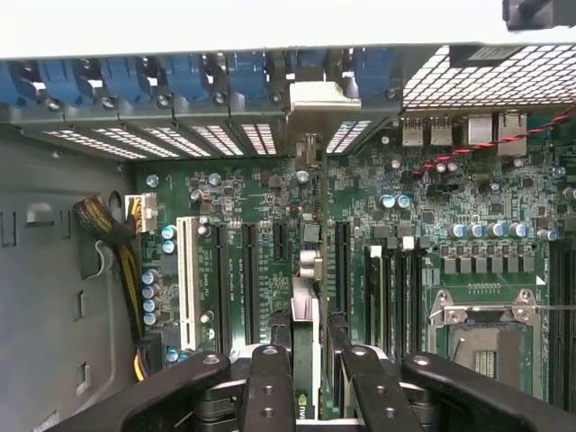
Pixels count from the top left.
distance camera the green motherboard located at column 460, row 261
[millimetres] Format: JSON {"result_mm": 231}
